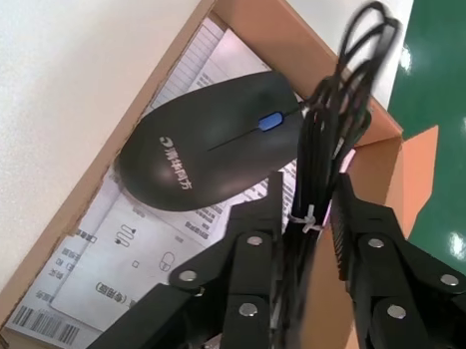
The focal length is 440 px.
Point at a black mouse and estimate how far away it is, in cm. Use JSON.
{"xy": [203, 141], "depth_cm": 22.1}
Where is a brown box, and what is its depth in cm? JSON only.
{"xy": [258, 11], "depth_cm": 27.1}
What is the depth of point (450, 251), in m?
1.781
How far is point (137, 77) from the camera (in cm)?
25.4
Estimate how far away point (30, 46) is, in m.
0.223
